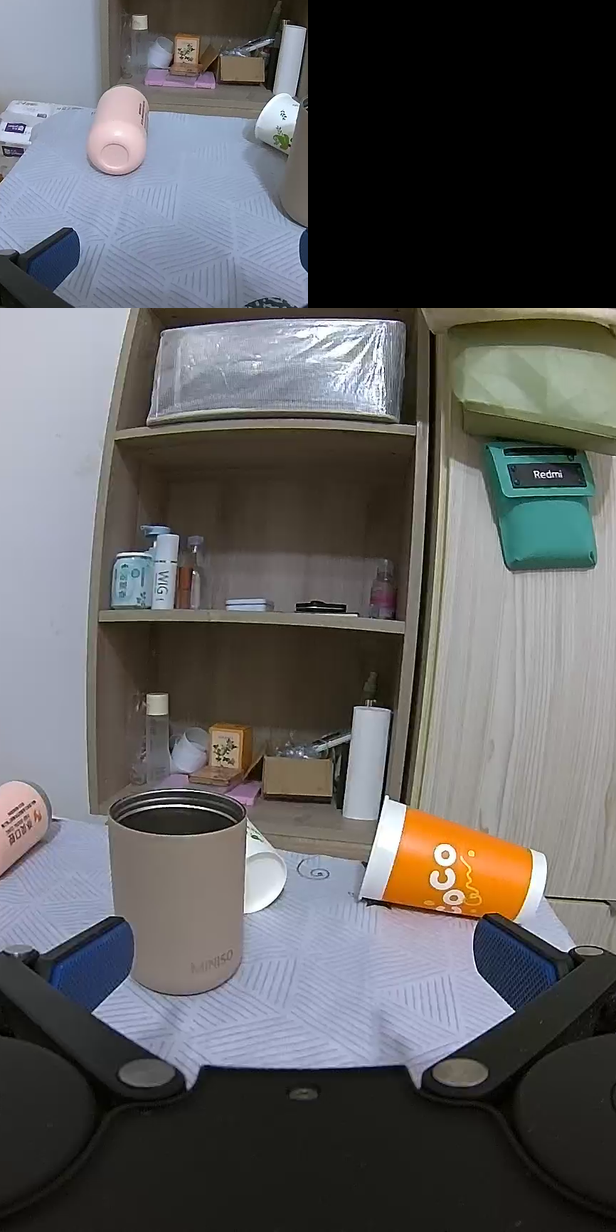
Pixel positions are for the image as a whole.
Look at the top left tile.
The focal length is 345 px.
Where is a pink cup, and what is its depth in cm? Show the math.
Pixel: (119, 130)
Edges: (90, 128), (146, 132)
Apparent size = sqrt((146 - 90)**2 + (132 - 128)**2) = 56 px
Physical size ~ 5.6 cm
Depth = focal length * physical size / apparent size = 345 * 5.6 / 56 = 34.5 cm
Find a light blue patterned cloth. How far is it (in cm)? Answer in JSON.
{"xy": [182, 208], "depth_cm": 30.3}
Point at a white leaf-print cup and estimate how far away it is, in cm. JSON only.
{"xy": [277, 123], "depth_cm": 37.5}
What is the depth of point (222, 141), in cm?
41.9
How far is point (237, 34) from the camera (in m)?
0.959
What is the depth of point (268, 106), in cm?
38.3
